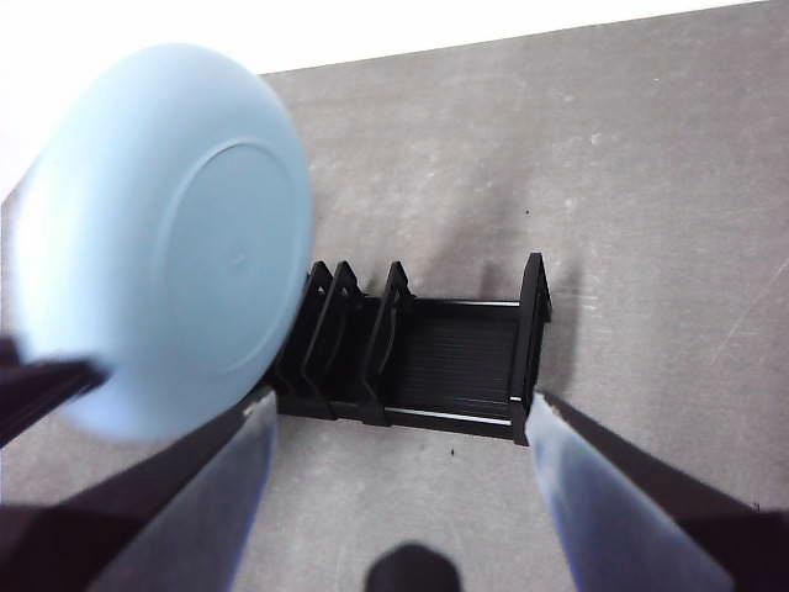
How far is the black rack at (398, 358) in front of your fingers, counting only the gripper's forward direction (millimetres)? approximately 302 millimetres
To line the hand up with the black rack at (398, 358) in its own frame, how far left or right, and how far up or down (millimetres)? left 4 millimetres; down 148 millimetres
